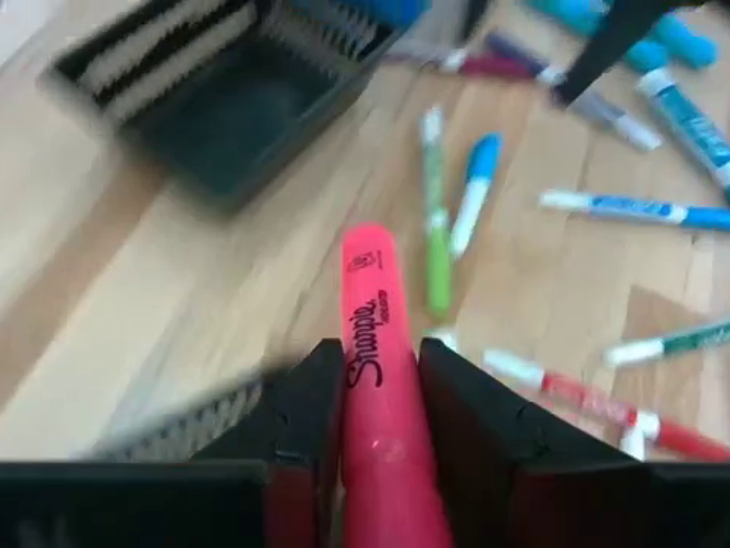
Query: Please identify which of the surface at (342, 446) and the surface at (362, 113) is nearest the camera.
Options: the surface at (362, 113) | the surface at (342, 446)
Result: the surface at (342, 446)
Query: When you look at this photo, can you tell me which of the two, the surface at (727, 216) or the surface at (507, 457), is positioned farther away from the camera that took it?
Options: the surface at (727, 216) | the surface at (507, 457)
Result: the surface at (727, 216)
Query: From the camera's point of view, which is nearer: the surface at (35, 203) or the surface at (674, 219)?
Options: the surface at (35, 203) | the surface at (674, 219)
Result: the surface at (35, 203)
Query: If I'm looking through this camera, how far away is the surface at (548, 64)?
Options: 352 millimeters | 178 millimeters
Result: 352 millimeters
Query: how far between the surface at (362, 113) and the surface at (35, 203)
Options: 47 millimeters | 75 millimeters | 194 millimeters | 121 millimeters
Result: 194 millimeters
